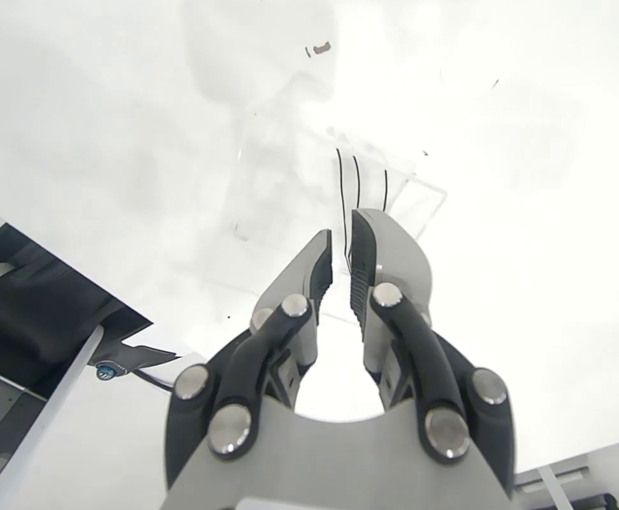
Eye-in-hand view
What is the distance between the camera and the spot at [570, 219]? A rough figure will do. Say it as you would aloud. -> Seventeen centimetres
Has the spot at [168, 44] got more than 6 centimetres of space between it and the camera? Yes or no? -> Yes
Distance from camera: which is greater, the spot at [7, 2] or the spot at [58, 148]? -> The spot at [58, 148]
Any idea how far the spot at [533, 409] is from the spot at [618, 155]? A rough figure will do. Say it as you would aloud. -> Twenty-seven centimetres
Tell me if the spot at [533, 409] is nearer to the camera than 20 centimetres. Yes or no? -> No
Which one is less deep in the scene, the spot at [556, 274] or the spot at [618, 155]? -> The spot at [618, 155]
